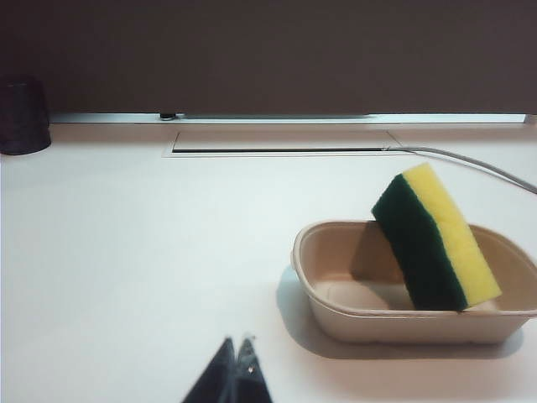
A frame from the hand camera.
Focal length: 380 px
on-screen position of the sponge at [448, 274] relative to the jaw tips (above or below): above
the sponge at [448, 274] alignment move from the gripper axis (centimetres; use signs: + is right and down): (12.2, 8.6)
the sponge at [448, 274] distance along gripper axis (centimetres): 13.5
